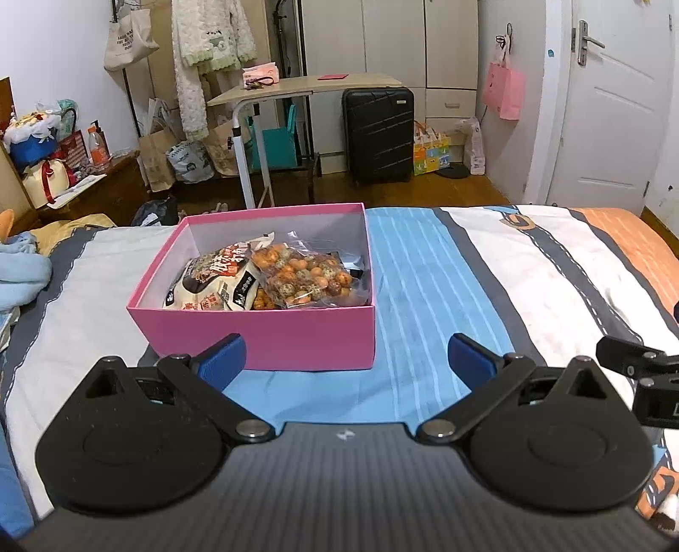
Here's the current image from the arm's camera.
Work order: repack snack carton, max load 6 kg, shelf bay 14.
I'd like to know the distance between the surface at column 257, row 400 and the black suitcase located at column 378, row 132. Use a full sentence. Answer: Between the surface at column 257, row 400 and the black suitcase located at column 378, row 132, the distance is 146.2cm.
Of the two, the pink box located at column 263, row 336 and the surface at column 214, row 176, which is closest to the camera? Use a full sentence. Answer: For the pink box located at column 263, row 336 versus the surface at column 214, row 176, closer to the camera is the pink box located at column 263, row 336.
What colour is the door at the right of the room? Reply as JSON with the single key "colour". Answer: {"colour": "white"}
Give me the depth of the rolling side table located at column 306, row 85. Use a full sentence. Answer: The rolling side table located at column 306, row 85 appears at a camera distance of 87.7cm.
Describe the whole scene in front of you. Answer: You are looking over a bed with a striped, multicoloured cover, and an open box holding packaged food sits on it. Behind the bed are a small table, a hard-shell case, pale cupboards and various hanging bags and clothes. Your dark gripper parts fill the bottom of the view.
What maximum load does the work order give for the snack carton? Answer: 6 kg
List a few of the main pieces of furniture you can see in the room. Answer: Bed, small table, wardrobe
